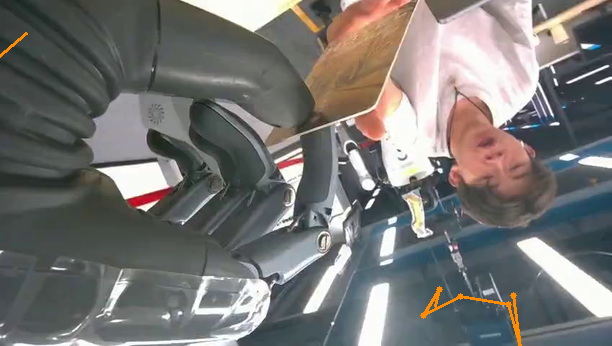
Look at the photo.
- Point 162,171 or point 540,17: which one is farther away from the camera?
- Farther: point 162,171
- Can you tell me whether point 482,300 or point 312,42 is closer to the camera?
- Point 482,300.
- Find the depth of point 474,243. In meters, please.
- Around 4.11 m.
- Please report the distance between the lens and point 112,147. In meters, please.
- Depth: 2.73 m.
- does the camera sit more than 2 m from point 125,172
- Yes
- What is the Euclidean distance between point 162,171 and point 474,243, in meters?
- Around 4.05 m, point to point.
